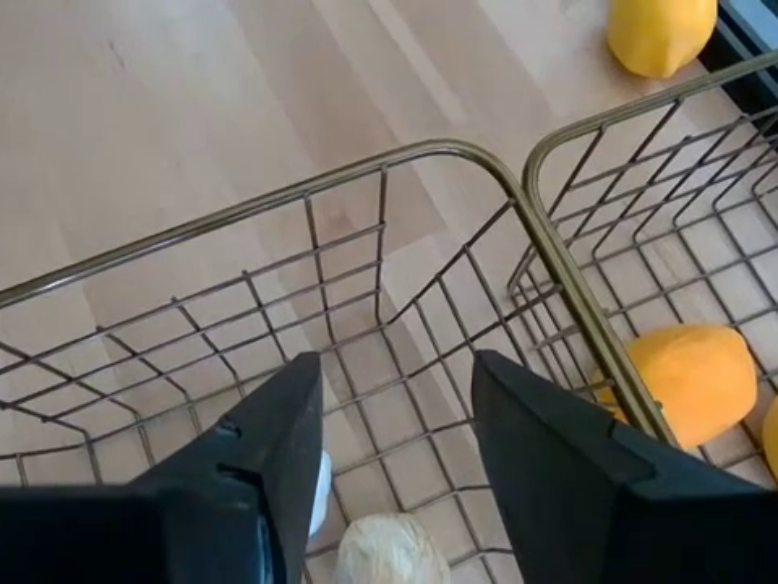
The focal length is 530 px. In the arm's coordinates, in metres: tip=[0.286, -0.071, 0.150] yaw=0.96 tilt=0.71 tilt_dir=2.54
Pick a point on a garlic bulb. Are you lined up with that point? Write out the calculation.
Garlic bulb: at (391, 553)
Where the gripper would land, going straight down: (365, 437)
Offset right in the image ~ 0.009 m
Offset up in the image ~ -0.048 m
Image right, in the arm's axes = (cos(yaw), sin(yaw)) = (cos(0.96), sin(0.96)) = (0.574, 0.819)
Image up, in the arm's axes = (-sin(yaw), cos(yaw)) = (-0.819, 0.574)
Move = offset right * image right + offset up * image up = 0.009 * (0.574, 0.819) + (-0.048) * (-0.819, 0.574) = (0.044, -0.020) m
New position = tip + move = (0.286, -0.071) + (0.044, -0.020) = (0.330, -0.091) m
Length of the move = sqrt(0.044**2 + (-0.020)**2) = 0.048 m
Lined up (within 0.02 m)? 0.048 >= 0.02, so no
